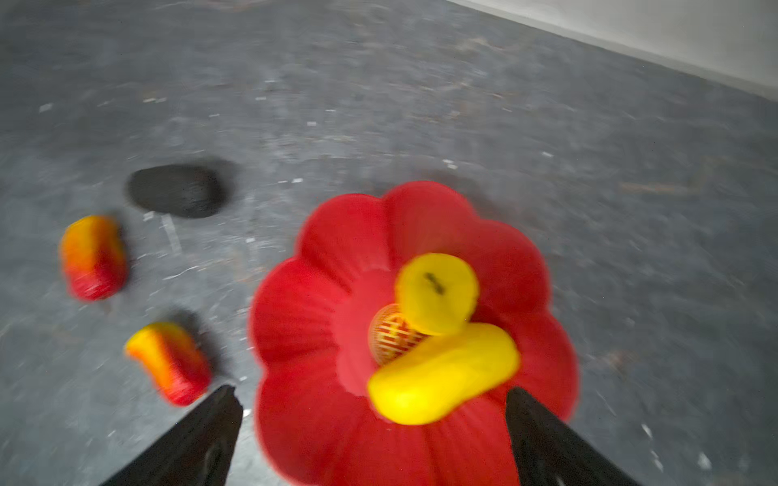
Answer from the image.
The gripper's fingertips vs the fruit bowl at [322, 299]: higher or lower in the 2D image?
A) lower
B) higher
A
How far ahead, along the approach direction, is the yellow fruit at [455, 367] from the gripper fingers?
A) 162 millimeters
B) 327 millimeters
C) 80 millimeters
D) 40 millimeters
C
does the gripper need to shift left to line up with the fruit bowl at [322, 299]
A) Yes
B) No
A
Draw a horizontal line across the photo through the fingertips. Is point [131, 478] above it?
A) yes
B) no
B
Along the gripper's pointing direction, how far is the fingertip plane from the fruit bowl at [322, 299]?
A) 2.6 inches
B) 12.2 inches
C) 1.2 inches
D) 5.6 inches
D
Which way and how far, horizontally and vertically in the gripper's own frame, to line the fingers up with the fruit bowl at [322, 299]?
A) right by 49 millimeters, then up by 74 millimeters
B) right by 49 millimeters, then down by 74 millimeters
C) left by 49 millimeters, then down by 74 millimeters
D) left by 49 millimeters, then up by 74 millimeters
C
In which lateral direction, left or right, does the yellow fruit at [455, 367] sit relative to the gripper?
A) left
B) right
B
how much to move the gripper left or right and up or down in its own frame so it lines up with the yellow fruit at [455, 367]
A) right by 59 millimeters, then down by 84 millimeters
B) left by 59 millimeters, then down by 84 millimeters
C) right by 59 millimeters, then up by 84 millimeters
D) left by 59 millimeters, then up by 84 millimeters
A
